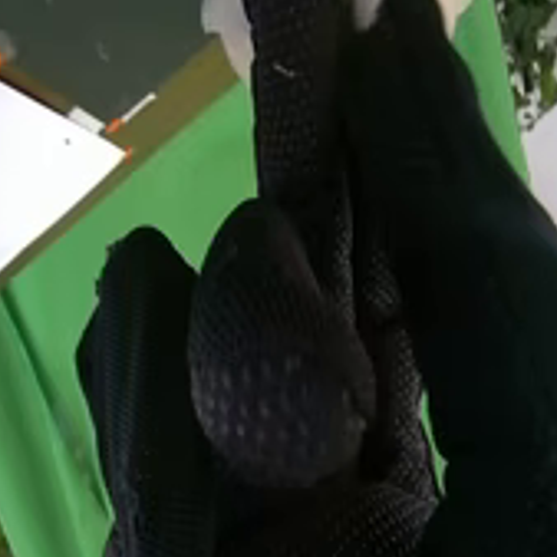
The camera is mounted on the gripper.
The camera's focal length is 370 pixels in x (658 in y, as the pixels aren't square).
Input: In terms of depth, which comes first from the camera: pixel (93,97) or pixel (54,466)?
Output: pixel (93,97)
Input: In terms of depth, which comes first from the camera: pixel (31,44) or pixel (97,242)?
Output: pixel (31,44)
Input: does pixel (54,268) exceed 70 cm in distance from the camera
True or false?
Output: true
Input: Report the depth value at pixel (74,252).
Output: 118.7 cm
